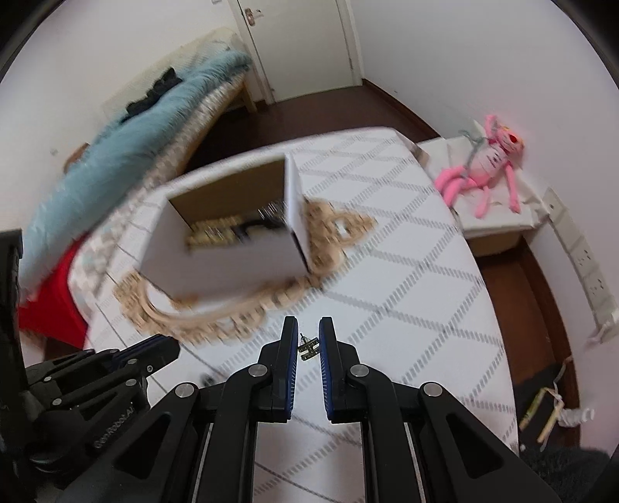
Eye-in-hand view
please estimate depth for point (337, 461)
135 mm.
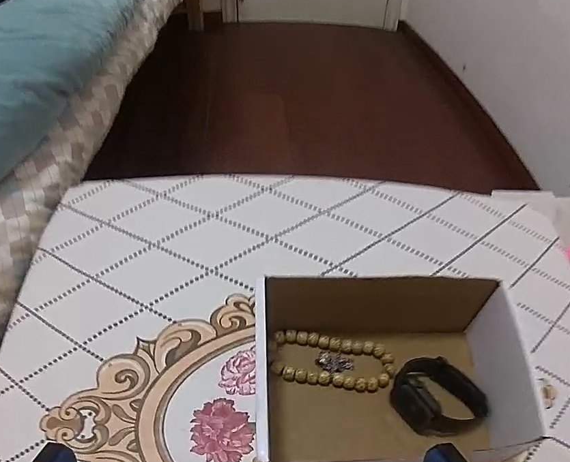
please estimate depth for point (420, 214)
414 mm.
